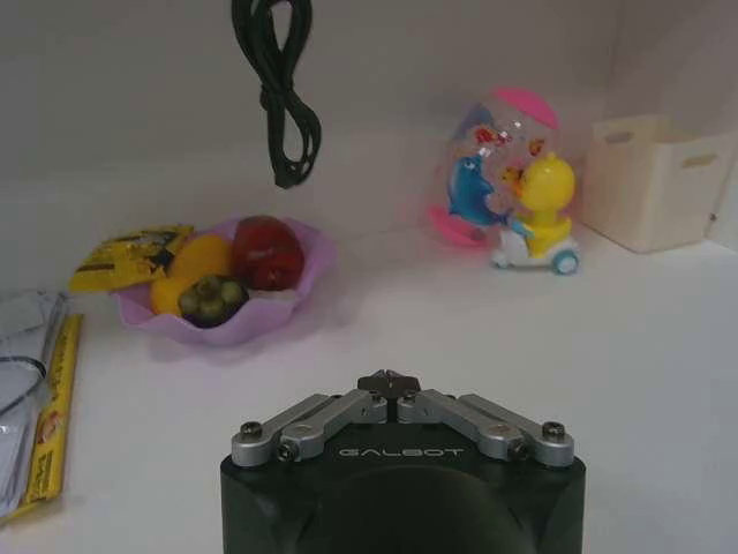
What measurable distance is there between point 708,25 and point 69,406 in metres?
0.707

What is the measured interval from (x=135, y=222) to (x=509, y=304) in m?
0.426

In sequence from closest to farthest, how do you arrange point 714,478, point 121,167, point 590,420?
point 714,478
point 590,420
point 121,167

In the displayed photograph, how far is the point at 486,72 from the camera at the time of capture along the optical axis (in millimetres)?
545

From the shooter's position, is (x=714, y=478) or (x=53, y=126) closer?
(x=714, y=478)

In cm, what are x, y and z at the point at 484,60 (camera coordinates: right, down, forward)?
(14.6, -26.3, 53.8)

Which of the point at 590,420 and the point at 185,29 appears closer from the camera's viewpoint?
the point at 590,420

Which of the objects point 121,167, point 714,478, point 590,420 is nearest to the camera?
point 714,478

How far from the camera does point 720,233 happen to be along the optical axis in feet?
1.646

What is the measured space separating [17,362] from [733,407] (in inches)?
22.06

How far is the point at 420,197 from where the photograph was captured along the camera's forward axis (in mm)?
602

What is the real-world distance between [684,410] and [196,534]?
1.104 ft

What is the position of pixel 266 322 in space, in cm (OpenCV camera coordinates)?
(-8.9, 4.0, 41.8)

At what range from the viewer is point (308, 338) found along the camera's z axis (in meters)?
0.424

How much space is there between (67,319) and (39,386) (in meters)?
0.116

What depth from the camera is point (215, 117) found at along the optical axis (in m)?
0.494

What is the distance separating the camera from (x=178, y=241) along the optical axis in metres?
0.470

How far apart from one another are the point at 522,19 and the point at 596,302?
34.4 cm

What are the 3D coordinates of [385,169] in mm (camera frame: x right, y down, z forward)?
(29, -140, 571)

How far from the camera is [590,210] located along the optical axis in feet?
1.832

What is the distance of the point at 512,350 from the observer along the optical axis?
0.387 metres

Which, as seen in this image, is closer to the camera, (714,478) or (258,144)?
(714,478)

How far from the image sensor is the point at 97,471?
1.032 ft
